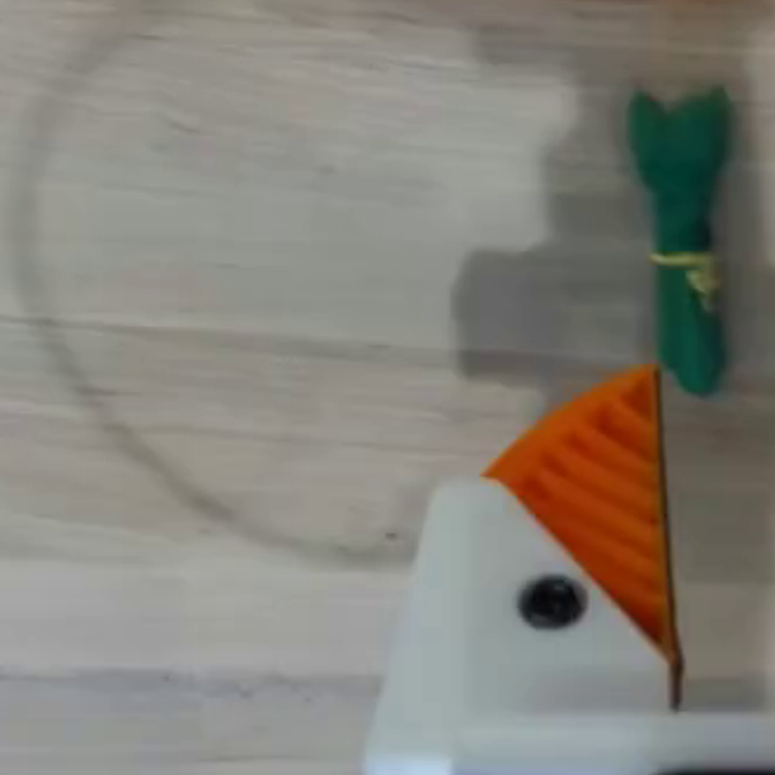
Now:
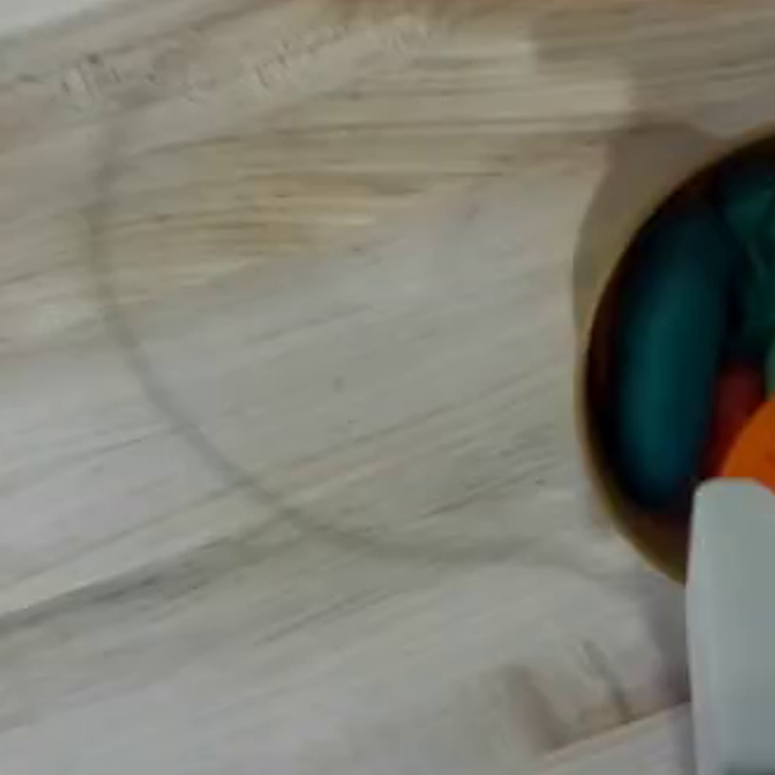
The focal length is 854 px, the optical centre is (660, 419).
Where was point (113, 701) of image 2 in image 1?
[543, 113]
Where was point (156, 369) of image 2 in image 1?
out of view
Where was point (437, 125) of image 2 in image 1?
out of view
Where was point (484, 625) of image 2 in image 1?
out of view
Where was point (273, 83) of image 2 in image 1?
out of view
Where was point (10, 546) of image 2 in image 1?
out of view
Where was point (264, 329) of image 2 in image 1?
out of view
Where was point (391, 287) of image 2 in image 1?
out of view
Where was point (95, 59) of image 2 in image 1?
out of view
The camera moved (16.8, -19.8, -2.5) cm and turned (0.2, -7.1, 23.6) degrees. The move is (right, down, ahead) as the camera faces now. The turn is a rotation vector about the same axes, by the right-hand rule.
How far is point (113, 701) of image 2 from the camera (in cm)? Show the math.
Match in image 1: (543, 113)
Lens distortion: small
Corrected for the turn = (543, 113) rotated by (-0.2, 7.1, -23.6) degrees = (537, 171)
Disparity in y = 171 - 701 = -530 px
Pixels from centre = 171 - 419 = -248 px
Depth = (focal length · move down - pixels from centre · move ahead) / disparity = (854 · (-19.8) - (-248) · (-2.5)) / (-530) = (-16909.2 - 620) / (-530) = -17529.2 / (-530) = 33.1 cm
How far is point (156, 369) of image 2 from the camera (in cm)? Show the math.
Match in image 1: out of view, so can't triangulate
Depth by eye ≈ 31.5 cm
